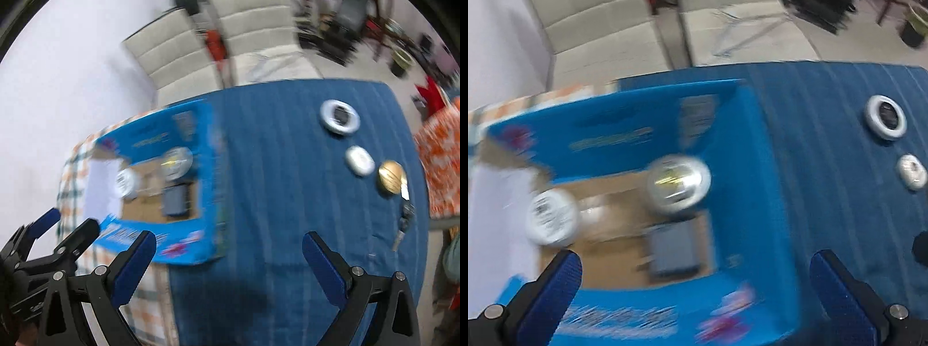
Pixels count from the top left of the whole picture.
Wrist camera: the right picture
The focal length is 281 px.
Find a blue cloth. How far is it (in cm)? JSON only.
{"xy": [843, 151], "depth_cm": 35.3}
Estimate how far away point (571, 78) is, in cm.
85.1
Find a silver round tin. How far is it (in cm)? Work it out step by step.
Position in the image: (679, 184)
Edges: (643, 196), (709, 170)
Apparent size = √((709 - 643)² + (196 - 170)²) = 71 px
Real size ≈ 7.4 cm
Depth = focal length × real size / apparent size = 281 × 7.4 / 71 = 29.3 cm
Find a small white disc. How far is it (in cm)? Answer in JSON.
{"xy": [912, 172], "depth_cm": 31.8}
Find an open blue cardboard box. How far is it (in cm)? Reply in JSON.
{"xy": [747, 187], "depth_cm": 26.2}
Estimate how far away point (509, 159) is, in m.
0.311
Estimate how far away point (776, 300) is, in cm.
21.2
